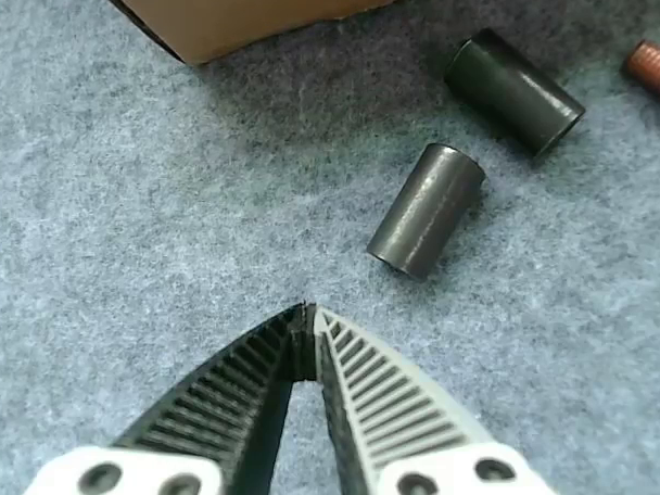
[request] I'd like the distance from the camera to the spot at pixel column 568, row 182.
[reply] Roughly 13cm.
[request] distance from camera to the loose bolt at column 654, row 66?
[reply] Roughly 12cm.
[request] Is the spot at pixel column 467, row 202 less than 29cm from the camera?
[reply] Yes.
